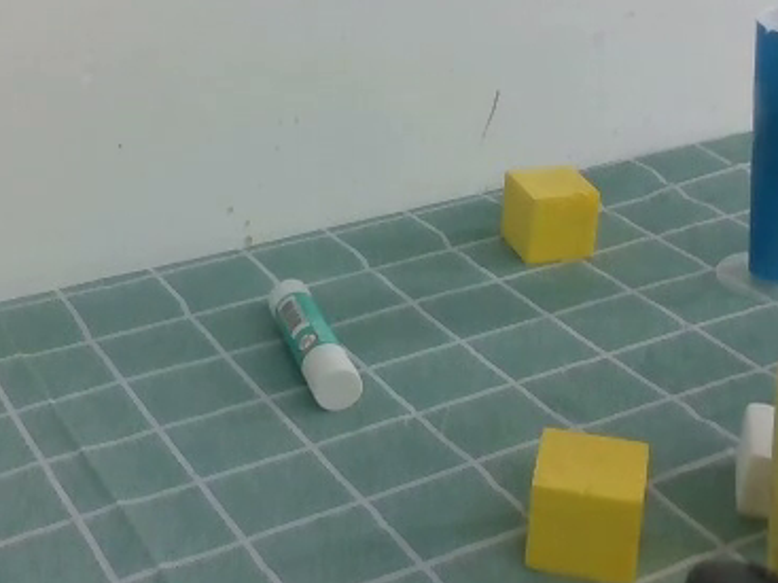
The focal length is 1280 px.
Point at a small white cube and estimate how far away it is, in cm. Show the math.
Pixel: (757, 425)
Endpoints: (754, 403), (754, 516)
Size in pixels = 516 - 403 = 113 px
Physical size ≈ 4.2 cm
Distance = focal length · physical size / size in pixels = 1280 · 4.2 / 113 = 47.6 cm
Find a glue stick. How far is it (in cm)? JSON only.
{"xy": [323, 361], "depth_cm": 54.0}
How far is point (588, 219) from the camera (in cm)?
65.9
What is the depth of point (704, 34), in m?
0.773
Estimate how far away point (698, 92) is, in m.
0.793
